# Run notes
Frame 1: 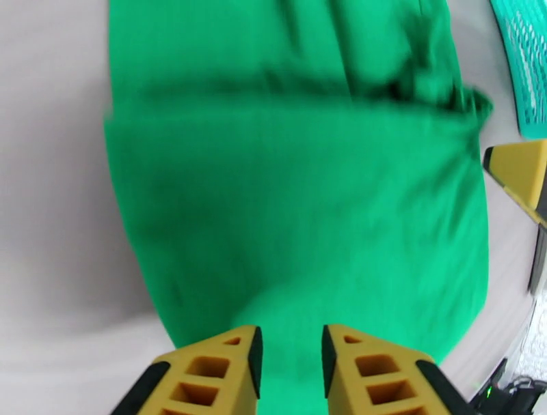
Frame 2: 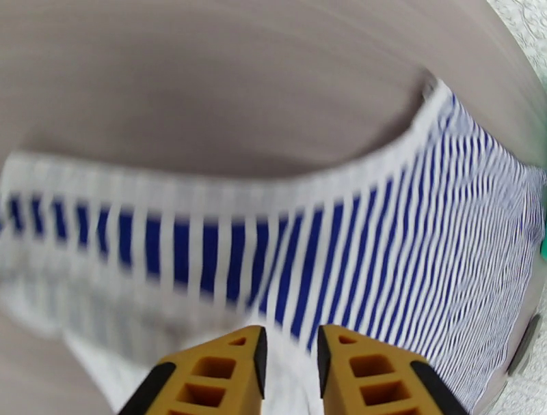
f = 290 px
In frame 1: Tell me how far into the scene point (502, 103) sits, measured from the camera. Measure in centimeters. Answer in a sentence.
Relative to the camera, point (502, 103) sits at a depth of 24.5 centimetres.
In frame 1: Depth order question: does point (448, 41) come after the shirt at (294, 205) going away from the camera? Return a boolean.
True
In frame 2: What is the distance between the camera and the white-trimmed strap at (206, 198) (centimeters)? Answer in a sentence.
The camera sees the white-trimmed strap at (206, 198) at a depth of 9.6 centimetres.
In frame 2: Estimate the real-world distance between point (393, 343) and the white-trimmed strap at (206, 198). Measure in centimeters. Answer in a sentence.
Point (393, 343) and the white-trimmed strap at (206, 198) are 13.8 centimetres apart.
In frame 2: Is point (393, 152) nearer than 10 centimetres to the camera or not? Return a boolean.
False
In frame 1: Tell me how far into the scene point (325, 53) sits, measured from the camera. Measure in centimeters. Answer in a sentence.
Point (325, 53) is at a depth of 11.8 centimetres.
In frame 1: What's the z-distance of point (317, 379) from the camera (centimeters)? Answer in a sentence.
The z-distance from the camera to point (317, 379) is 12.7 centimetres.
